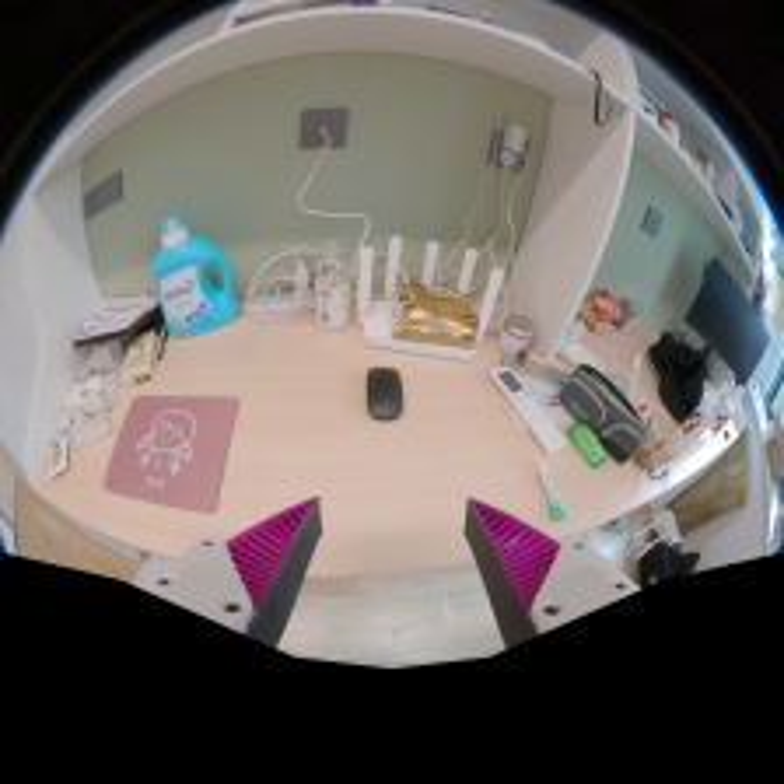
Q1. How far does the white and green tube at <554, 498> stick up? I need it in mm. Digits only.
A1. 18

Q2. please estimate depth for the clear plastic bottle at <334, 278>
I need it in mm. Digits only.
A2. 532

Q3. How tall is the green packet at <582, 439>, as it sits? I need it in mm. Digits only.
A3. 23

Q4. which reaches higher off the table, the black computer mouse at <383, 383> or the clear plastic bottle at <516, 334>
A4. clear plastic bottle

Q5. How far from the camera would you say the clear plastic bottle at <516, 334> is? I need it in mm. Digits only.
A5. 579

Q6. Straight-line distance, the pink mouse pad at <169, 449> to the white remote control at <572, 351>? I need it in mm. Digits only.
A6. 839

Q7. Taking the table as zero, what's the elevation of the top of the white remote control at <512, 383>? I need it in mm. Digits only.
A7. 20

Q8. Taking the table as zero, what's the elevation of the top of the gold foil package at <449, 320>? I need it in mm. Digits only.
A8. 115

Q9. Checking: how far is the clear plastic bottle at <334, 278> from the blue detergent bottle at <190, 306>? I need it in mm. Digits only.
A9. 318

